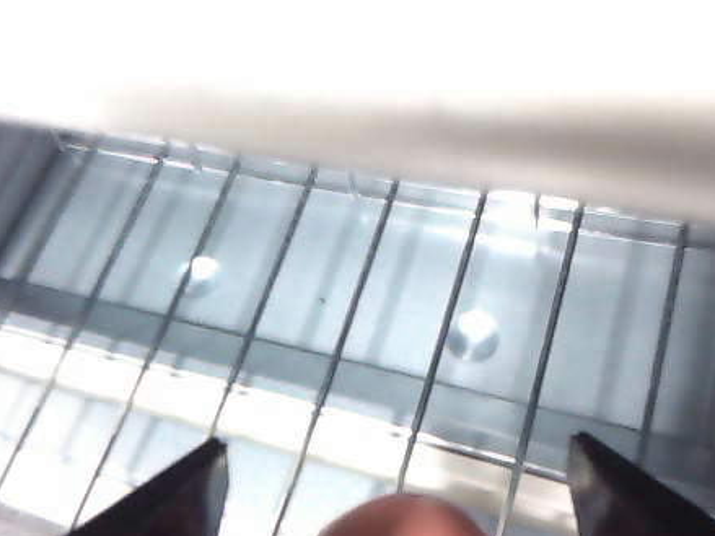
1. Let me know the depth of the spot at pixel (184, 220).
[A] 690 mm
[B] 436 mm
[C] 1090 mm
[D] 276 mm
D
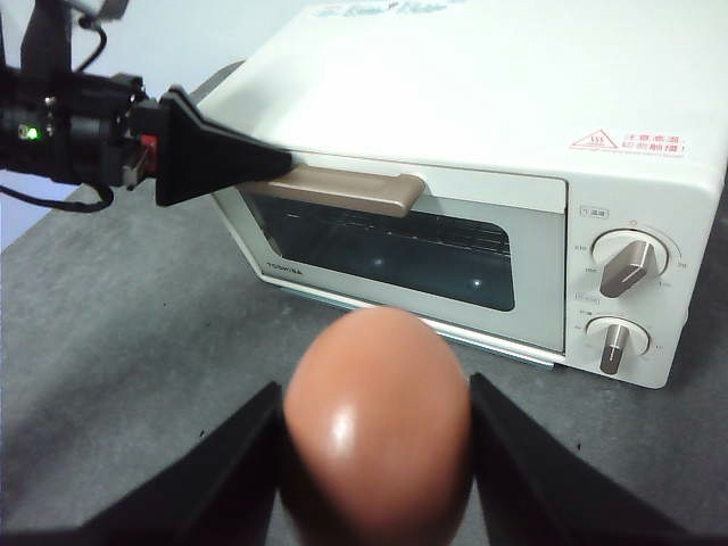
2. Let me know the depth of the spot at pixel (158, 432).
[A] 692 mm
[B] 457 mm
B
